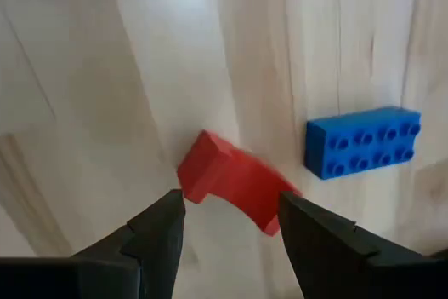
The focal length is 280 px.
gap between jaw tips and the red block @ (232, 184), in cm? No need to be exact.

3 cm

